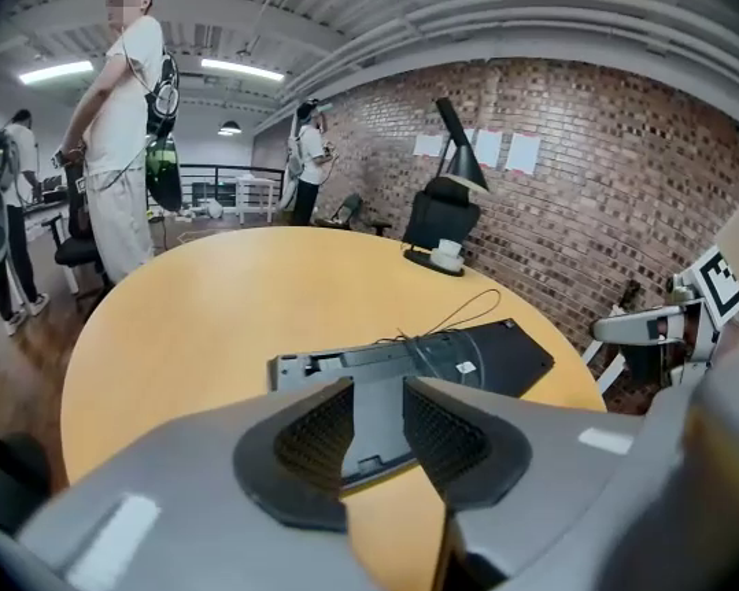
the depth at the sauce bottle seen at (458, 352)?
sauce bottle not visible

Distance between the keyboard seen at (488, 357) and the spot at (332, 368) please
22.0 centimetres

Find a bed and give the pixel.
not in view

